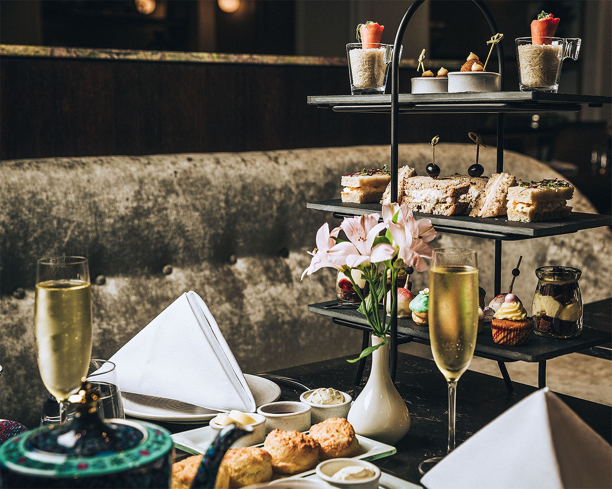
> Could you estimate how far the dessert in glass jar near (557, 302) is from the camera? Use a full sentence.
The depth of the dessert in glass jar near (557, 302) is 130.9 centimeters.
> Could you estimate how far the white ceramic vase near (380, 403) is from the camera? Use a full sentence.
The depth of the white ceramic vase near (380, 403) is 117.8 centimeters.
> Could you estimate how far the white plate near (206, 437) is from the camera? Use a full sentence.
The depth of the white plate near (206, 437) is 114.5 centimeters.
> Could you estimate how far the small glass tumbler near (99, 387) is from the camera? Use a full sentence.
The depth of the small glass tumbler near (99, 387) is 103.8 centimeters.
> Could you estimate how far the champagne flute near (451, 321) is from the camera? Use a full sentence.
The depth of the champagne flute near (451, 321) is 106.9 centimeters.
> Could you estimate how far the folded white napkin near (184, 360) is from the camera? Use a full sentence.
The depth of the folded white napkin near (184, 360) is 124.5 centimeters.
